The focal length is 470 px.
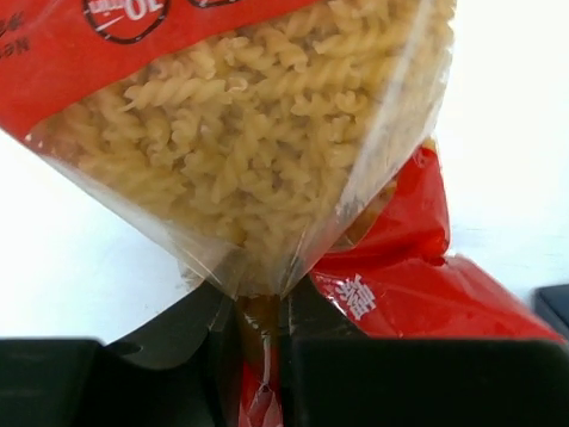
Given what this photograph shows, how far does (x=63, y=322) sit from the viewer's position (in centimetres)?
30.2

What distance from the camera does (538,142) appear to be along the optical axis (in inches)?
9.92

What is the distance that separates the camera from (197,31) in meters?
0.121

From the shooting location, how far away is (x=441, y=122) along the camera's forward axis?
0.249 metres

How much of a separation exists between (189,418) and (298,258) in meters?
0.054

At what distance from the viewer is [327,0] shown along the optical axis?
0.125 m

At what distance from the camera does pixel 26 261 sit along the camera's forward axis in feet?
0.941

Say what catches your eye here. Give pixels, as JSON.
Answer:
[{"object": "crinkled film", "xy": [255, 99]}]

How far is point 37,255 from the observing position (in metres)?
0.285

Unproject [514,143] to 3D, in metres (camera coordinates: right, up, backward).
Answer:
(0.125, 0.038, -0.253)

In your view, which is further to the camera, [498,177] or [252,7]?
[498,177]

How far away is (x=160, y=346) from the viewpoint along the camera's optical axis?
75 millimetres

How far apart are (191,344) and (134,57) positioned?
0.262ft

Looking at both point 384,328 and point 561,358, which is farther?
point 384,328

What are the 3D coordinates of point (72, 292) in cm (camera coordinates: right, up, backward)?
(-13.4, -5.0, -29.3)

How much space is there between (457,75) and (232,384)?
0.663 feet

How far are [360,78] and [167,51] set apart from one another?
0.169 feet

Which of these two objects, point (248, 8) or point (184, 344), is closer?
point (184, 344)
